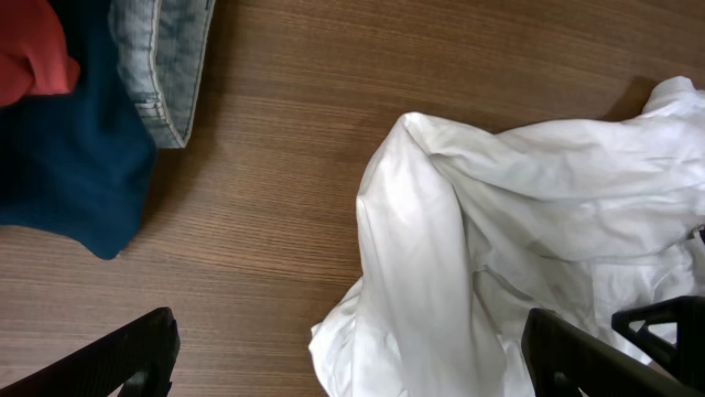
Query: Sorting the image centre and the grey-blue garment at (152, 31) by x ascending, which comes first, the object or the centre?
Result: the object
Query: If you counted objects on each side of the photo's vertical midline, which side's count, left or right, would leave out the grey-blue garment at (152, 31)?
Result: right
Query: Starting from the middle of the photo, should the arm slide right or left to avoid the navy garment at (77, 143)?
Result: right
